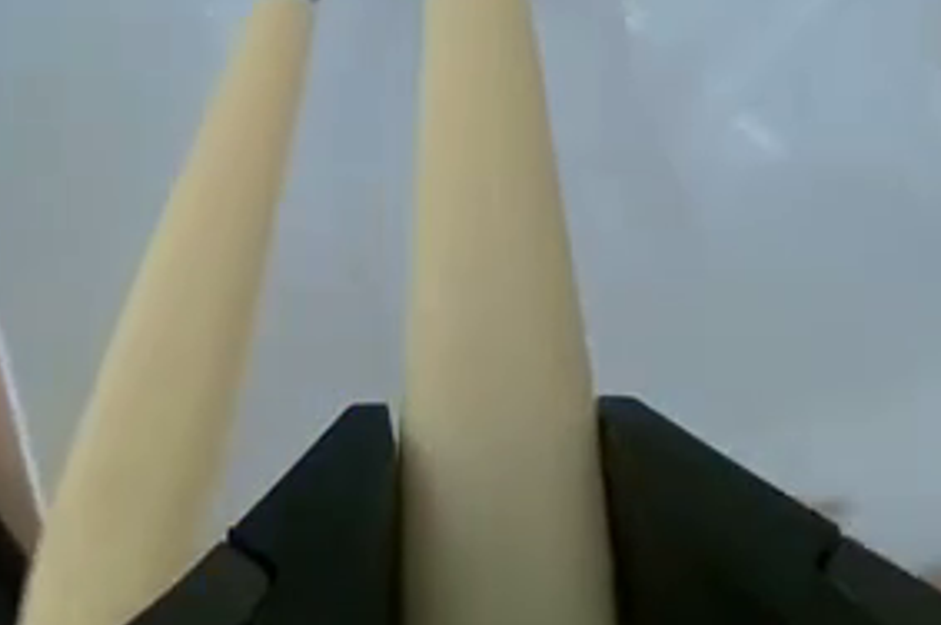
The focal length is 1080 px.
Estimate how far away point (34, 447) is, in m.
0.141
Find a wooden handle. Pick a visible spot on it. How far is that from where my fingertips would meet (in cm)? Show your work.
Where the fingertips would meet: pixel (494, 441), depth ≈ 11.0 cm
Wooden handle: pixel (154, 430), depth ≈ 12.5 cm
Forward = object depth - fingertip depth = 12.5 - 11.0 = 1.5 cm
Right of the fingertips ≈ -3.8 cm
Down from the fingertips ≈ 0.2 cm
Straight-line distance = √(forward² + right² + down²) = √(1.5² + (-3.8)² + 0.2²) = 4.1 cm
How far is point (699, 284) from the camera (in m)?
0.184
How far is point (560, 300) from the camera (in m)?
0.102
